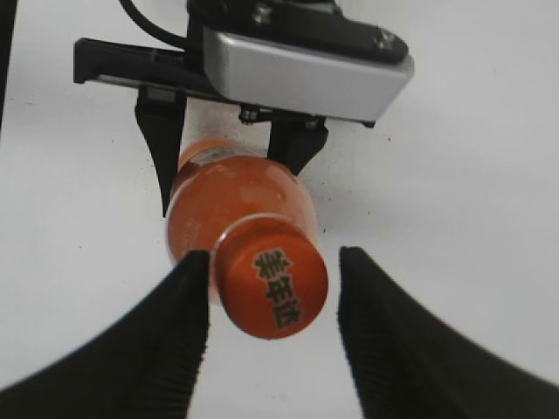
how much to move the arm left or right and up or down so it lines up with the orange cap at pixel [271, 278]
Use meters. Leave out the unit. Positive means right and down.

[-0.002, -0.007]

